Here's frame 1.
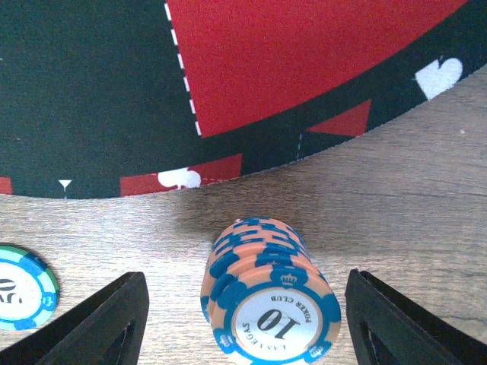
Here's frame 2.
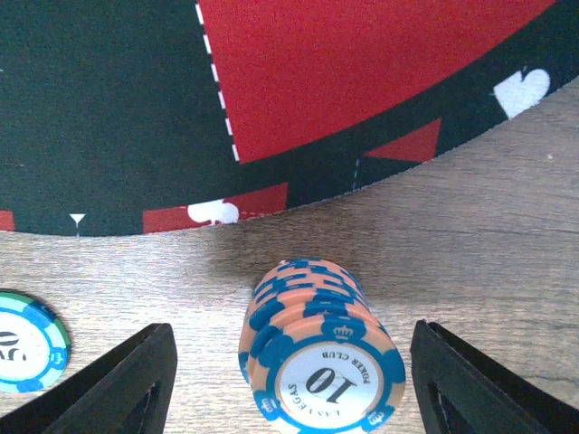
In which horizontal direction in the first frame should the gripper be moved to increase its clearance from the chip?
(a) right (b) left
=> (a)
